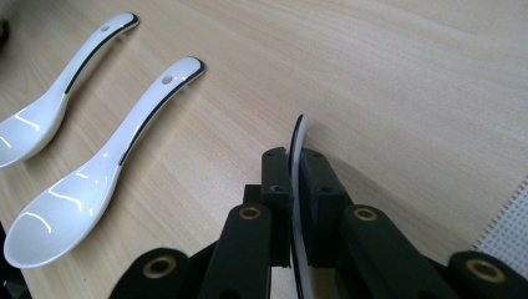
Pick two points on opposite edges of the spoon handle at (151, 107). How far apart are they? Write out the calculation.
True size ≈ 7.2 cm
Edge pixels: (105, 160), (195, 58)
Apparent size = sqrt((195 - 105)^2 + (160 - 58)^2) = 136 px
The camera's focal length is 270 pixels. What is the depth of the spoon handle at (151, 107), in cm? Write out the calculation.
Distance = focal length * true size / apparent size = 270 * 7.2 / 136 = 14.3 cm
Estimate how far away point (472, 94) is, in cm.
9.8
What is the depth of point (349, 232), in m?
0.06
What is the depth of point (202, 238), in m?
0.12
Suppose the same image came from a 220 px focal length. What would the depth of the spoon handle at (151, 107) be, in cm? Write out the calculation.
Distance = focal length * true size / apparent size = 220 * 7.2 / 136 = 11.6 cm
